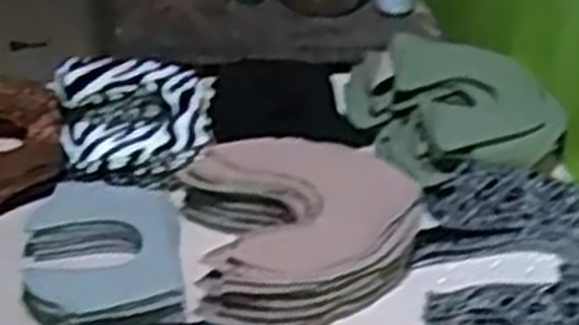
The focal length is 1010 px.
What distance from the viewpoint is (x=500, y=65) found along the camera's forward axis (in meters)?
0.958

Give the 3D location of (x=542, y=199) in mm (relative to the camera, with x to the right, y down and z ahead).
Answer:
(213, 32, 866)

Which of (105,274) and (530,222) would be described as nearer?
(105,274)

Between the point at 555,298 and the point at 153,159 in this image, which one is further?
the point at 153,159

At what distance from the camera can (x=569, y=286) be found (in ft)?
2.552

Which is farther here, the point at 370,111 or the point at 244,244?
the point at 370,111

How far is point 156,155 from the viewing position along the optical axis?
0.862 m

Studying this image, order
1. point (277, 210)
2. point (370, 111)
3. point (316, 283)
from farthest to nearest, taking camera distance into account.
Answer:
point (370, 111) → point (277, 210) → point (316, 283)

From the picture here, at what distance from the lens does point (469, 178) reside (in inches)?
33.98

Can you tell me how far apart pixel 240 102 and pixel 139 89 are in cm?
9.5

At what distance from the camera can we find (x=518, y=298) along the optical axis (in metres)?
0.774

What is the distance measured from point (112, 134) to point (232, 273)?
203 mm

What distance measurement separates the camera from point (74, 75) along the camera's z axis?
0.929 meters

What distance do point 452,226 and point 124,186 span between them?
0.906ft

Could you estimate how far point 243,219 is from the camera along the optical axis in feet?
2.747

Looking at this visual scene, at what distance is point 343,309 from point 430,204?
0.402ft

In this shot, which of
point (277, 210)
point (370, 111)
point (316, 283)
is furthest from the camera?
point (370, 111)

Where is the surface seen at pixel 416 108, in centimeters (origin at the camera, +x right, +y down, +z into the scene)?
(11.2, -4.8, 90.2)

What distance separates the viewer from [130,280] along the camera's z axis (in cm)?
75.2

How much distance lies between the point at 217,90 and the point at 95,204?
0.632 feet

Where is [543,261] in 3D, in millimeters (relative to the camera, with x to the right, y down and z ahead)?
(206, 80, 836)

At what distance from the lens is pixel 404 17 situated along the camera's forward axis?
3.882 ft

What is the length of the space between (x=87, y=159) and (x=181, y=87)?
12.0cm
